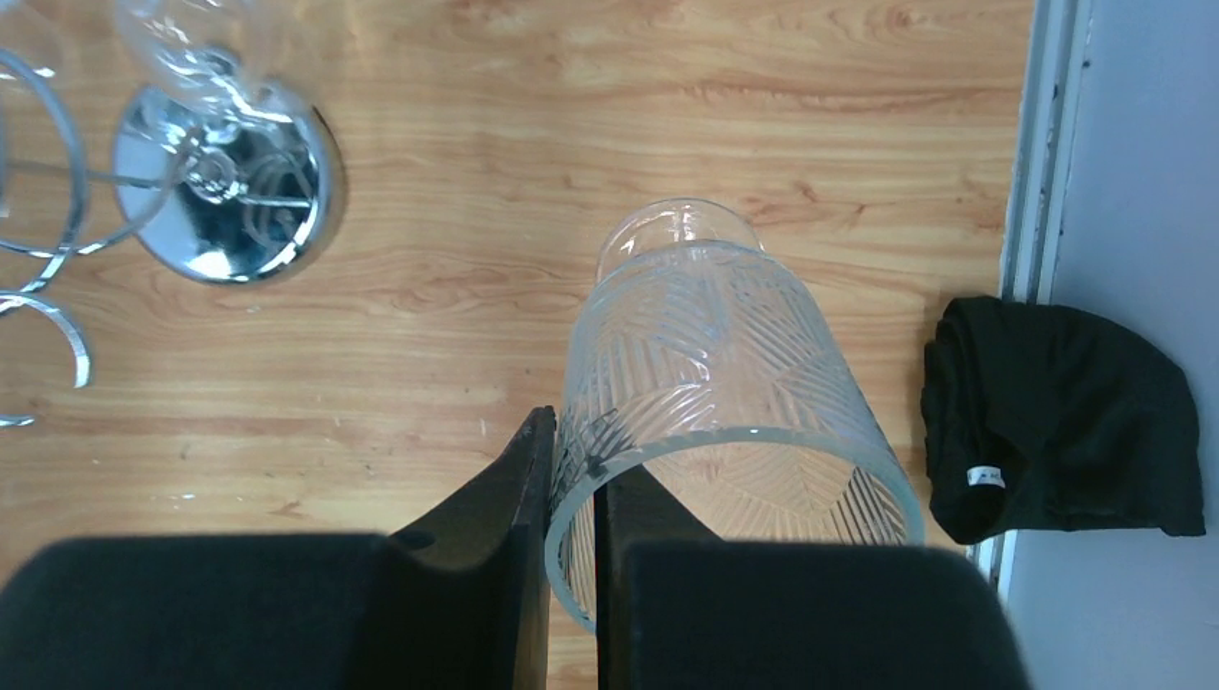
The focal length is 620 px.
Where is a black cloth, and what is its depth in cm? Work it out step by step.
Location: (1060, 413)
Edge pixels: (1057, 306), (1064, 529)
Size in the image = sqrt((1064 - 1057)^2 + (529 - 306)^2) = 223 px
Physical size: about 14.8 cm
Depth = focal length * physical size / size in the image = 620 * 14.8 / 223 = 41.1 cm
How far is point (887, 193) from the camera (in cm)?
41.5
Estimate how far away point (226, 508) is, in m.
0.45
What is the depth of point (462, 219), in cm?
42.0
